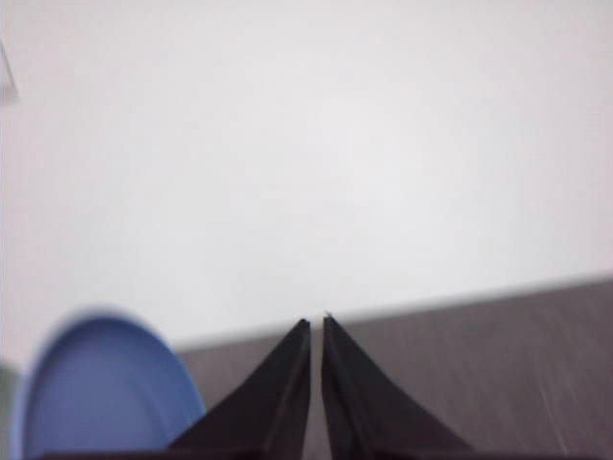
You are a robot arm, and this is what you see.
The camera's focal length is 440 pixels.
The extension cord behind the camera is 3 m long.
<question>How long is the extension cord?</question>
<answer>3 m</answer>
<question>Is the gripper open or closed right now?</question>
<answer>Closed, or very nearly so.</answer>
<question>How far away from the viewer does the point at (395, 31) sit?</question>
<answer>62.7 centimetres</answer>
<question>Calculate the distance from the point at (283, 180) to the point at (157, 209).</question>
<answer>22.3 centimetres</answer>
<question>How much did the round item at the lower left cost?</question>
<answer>Can't tell from the photo.</answer>
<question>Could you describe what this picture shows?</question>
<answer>A blurry close-up shows a round blue object at the lower left, dark gripper fingers at the bottom centre, and a dark brownish-grey surface below a large pale area.</answer>
